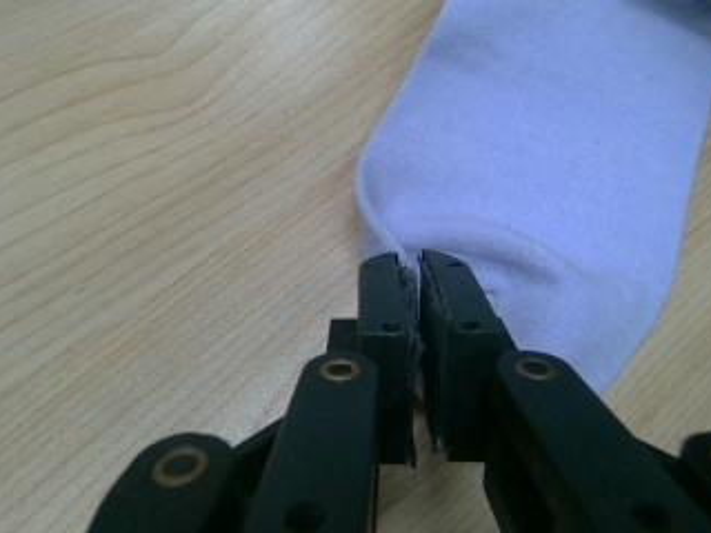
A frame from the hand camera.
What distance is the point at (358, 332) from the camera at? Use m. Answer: Its depth is about 0.075 m.
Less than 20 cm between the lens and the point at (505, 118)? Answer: Yes
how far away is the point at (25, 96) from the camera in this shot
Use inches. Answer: It's 5.7 in away.
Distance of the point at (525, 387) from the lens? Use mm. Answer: It's roughly 66 mm from the lens.
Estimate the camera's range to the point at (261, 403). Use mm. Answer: That's 106 mm.
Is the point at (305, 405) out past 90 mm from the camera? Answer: No
